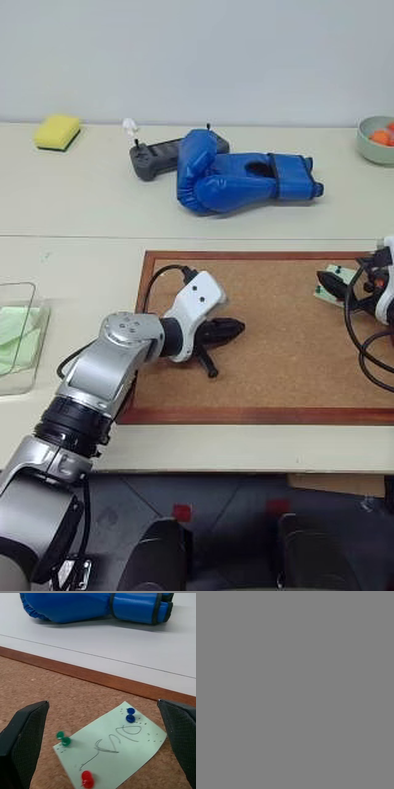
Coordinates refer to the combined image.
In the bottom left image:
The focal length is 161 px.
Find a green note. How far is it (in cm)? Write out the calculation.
Location: (121, 744)
Endpoints: (65, 770), (159, 727)
Size in the image = √((159 - 65)² + (770 - 727)²) = 103 px
True size ≈ 8.1 cm
Distance = focal length · true size / size in the image = 161 · 8.1 / 103 = 12.7 cm
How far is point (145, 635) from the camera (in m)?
0.248
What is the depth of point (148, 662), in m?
0.202
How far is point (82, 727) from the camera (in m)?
0.136
